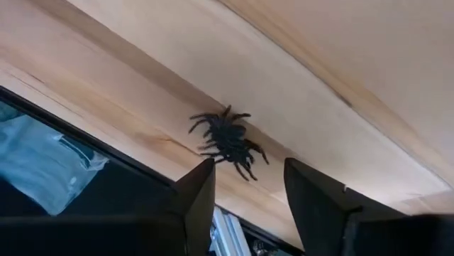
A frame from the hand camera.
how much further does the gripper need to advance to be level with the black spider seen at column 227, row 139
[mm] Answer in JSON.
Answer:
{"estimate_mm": 8}
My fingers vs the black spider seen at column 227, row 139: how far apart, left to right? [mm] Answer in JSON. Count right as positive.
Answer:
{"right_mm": -13}
